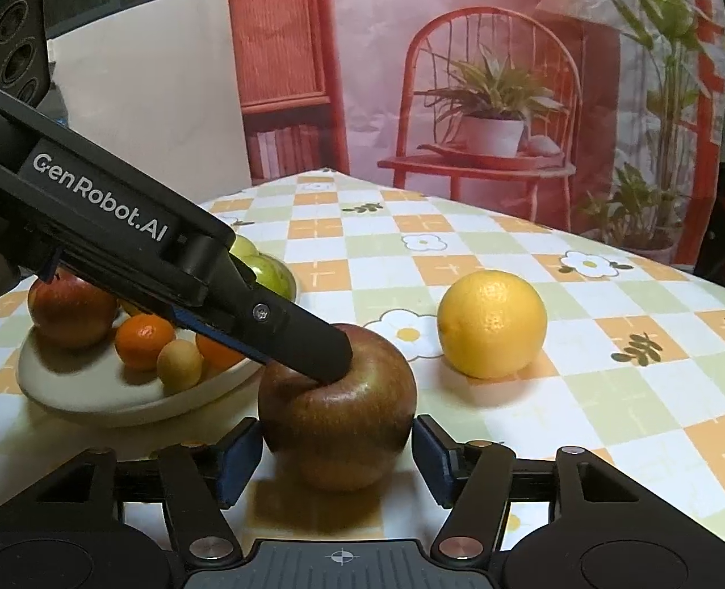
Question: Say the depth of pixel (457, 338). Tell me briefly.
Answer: The estimated depth of pixel (457, 338) from the camera is 20.1cm.

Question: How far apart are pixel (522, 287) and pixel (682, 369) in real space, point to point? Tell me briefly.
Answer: In the real scene, pixel (522, 287) and pixel (682, 369) are separated by 13.5cm, point to point.

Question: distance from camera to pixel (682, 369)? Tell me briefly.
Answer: From the viewpoint of this photo, pixel (682, 369) is 21.1cm away.

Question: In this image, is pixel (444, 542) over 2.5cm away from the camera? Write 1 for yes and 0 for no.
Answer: 1

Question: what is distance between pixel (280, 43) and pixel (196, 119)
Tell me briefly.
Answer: The estimated distance from pixel (196, 119) to pixel (280, 43) is 45.7cm.

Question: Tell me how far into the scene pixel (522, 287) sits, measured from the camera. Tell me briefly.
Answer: The z-distance from the camera to pixel (522, 287) is 19.9cm.

